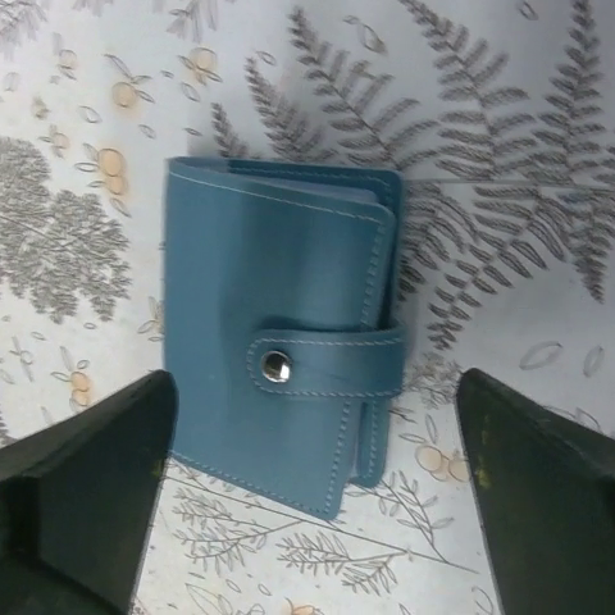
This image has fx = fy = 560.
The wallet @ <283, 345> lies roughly 2 cm from the fingertips.
